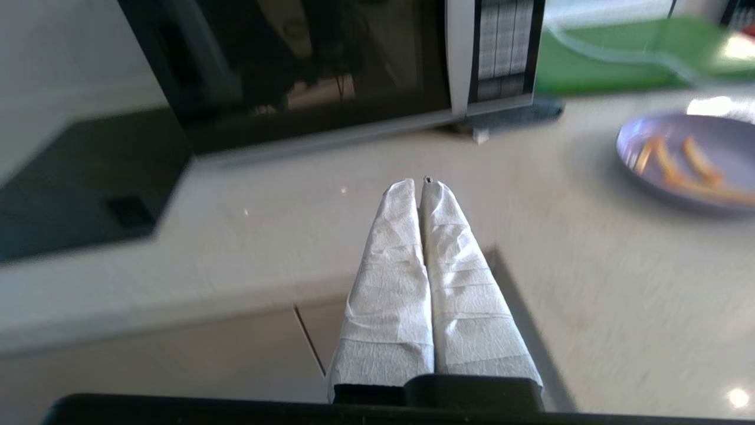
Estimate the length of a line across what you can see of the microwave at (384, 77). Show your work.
Actual size ≈ 48.8 cm
Endpoints: (156, 77), (534, 77)
Size in pixels = 534 - 156 = 378 px
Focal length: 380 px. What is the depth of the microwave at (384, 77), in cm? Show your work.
Distance = focal length * actual size / size in pixels = 380 * 48.8 / 378 = 49.1 cm
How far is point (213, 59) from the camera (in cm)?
45.0
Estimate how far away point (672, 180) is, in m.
0.416
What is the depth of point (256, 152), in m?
0.527
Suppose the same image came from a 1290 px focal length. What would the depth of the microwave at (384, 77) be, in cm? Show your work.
Distance = focal length * actual size / size in pixels = 1290 * 48.8 / 378 = 166.5 cm
